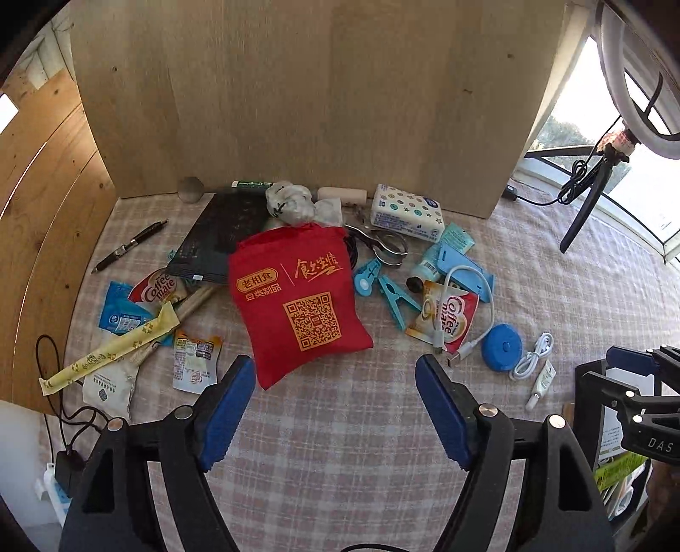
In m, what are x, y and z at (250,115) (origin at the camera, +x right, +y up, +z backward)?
(-0.099, 0.199, -0.243)

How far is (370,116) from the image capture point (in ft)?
0.763

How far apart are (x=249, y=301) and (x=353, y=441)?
0.516 feet

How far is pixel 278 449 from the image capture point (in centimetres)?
20.6

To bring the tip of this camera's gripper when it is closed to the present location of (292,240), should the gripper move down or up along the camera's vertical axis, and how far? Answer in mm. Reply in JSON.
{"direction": "up", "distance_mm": 75}

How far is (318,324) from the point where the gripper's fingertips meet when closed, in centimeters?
8.2

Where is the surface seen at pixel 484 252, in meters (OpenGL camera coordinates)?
(0.190, 0.045, -0.292)

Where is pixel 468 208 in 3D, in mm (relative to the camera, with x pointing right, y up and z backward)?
(171, 102, -297)

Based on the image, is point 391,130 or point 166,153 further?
point 166,153

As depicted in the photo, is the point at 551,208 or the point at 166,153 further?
the point at 551,208

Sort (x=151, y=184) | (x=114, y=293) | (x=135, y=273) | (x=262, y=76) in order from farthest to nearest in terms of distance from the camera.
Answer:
(x=151, y=184)
(x=135, y=273)
(x=114, y=293)
(x=262, y=76)

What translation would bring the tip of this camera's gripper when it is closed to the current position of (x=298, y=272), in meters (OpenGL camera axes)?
(-0.030, 0.047, -0.084)

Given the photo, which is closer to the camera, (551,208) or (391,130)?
(391,130)

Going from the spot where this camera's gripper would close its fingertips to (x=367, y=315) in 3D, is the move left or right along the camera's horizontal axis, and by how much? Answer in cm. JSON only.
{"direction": "right", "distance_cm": 3.2}

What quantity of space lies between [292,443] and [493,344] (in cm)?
22.4

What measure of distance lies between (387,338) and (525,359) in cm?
16.8

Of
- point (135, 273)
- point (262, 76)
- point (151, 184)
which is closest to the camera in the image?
point (262, 76)

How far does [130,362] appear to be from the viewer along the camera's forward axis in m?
0.218

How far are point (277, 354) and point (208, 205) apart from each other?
0.192 meters

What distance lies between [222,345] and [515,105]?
1.297ft

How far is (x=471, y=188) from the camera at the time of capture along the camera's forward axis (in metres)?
0.272

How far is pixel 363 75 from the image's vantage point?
0.641 ft

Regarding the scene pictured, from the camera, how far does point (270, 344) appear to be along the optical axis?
0.656 ft

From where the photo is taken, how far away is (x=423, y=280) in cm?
25.3

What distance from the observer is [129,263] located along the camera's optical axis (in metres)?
0.276

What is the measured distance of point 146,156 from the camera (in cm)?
27.0

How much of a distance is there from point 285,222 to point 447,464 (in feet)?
0.981
